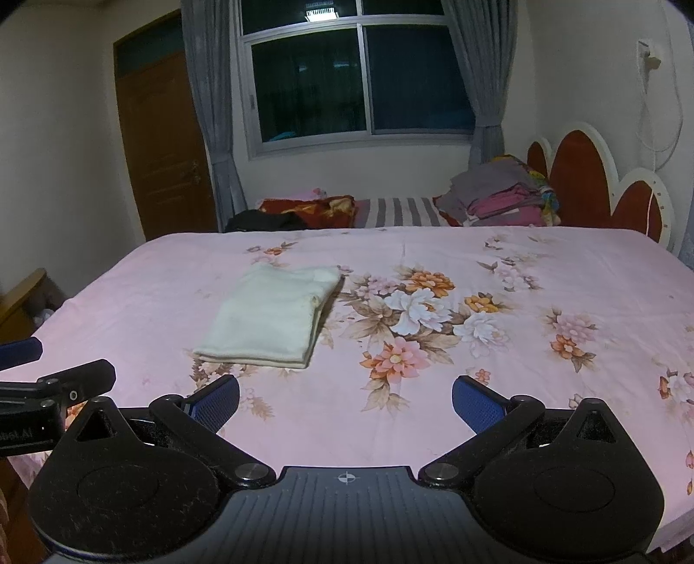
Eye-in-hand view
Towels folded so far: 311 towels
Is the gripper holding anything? No, it's empty.
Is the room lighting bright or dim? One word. Dim
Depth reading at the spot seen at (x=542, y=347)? 1.4 feet
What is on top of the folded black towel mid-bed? The folded towel is whitish, with nothing on it.
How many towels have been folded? 311 towels
